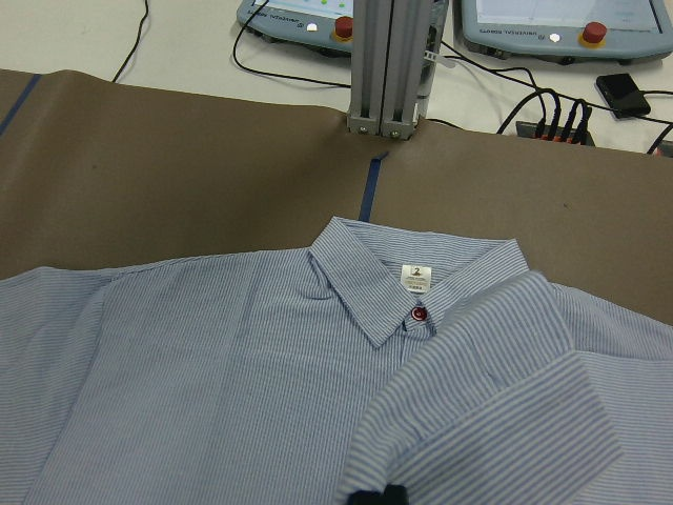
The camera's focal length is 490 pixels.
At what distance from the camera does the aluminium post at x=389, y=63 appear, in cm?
42 cm
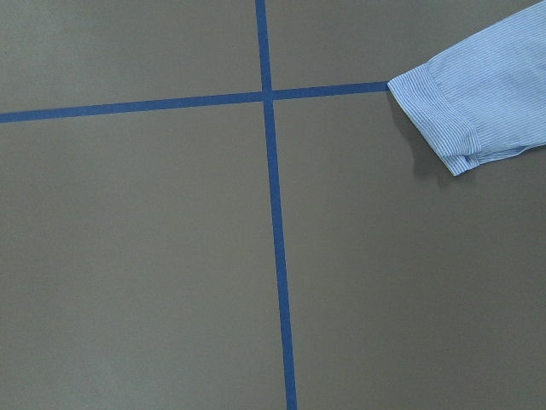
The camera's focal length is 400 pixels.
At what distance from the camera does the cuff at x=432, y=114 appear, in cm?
39 cm
